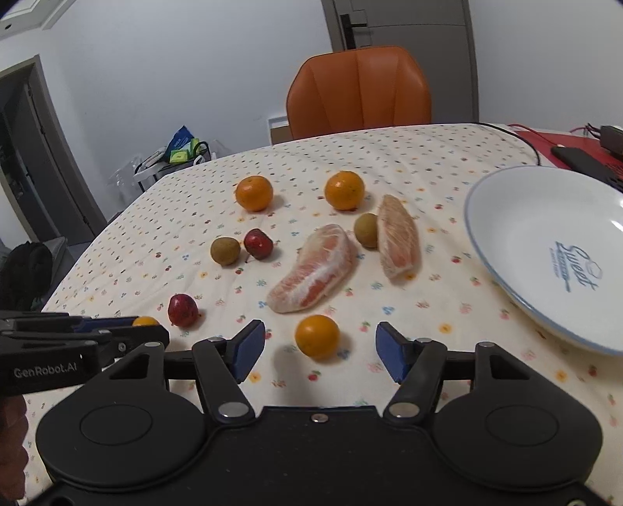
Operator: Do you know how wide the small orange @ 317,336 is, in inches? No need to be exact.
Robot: 1 inch.
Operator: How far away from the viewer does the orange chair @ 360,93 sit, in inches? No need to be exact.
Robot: 35 inches.
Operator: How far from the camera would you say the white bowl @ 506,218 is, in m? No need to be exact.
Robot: 0.20 metres.
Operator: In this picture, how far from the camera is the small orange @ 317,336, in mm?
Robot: 158 millimetres.
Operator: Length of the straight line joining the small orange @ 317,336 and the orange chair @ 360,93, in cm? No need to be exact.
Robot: 95 centimetres.
